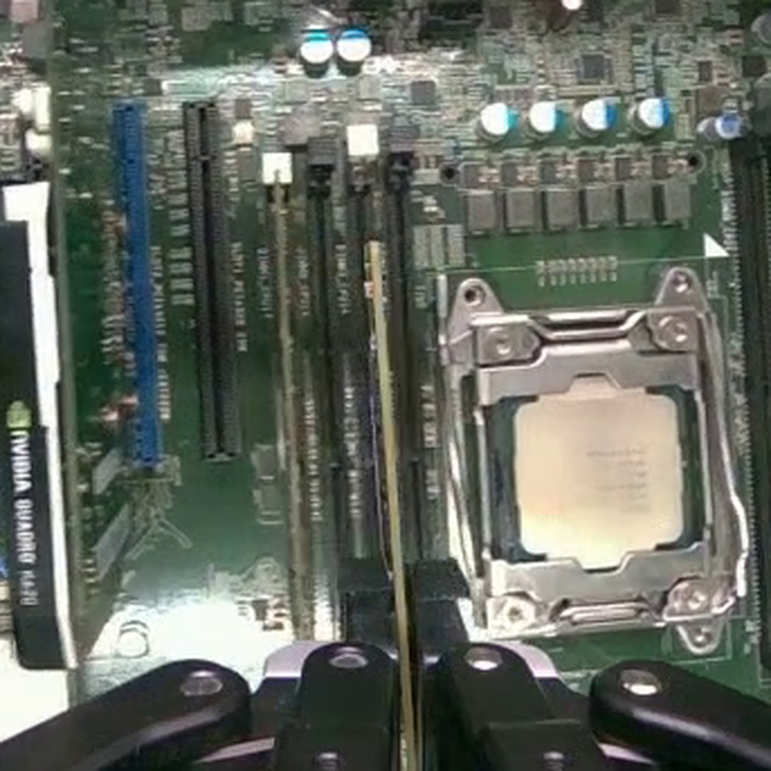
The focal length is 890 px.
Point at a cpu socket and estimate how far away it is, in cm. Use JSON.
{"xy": [599, 513], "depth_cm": 22.8}
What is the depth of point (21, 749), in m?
0.09
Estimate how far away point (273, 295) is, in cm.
23.1
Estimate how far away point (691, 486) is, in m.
0.23
